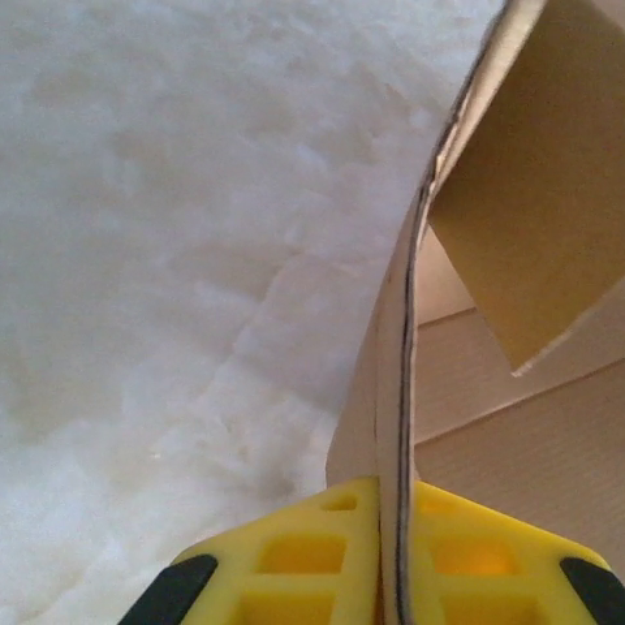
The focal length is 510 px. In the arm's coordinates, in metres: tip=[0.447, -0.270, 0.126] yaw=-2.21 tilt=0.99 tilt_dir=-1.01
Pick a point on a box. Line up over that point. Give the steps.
Box: at (507, 384)
Spot straight below the gripper: (242, 526)
Error right in the image ≈ 0.118 m
Error up in the image ≈ 0.066 m
Image right, in the arm's axes = (cos(yaw), sin(yaw)) = (cos(-2.21), sin(-2.21)) = (-0.597, -0.803)
Image up, in the arm's axes = (-sin(yaw), cos(yaw)) = (0.803, -0.597)
Move = error right * image right + error up * image up = 0.118 * (-0.597, -0.803) + 0.066 * (0.803, -0.597) = (-0.017, -0.134) m
Goal = tip + move = (0.447, -0.270) + (-0.017, -0.134) = (0.430, -0.404) m
Distance to move = sqrt((-0.017)^2 + (-0.134)^2) = 0.135 m
Already lined up (within 0.02 m)? 0.135 >= 0.02, so no
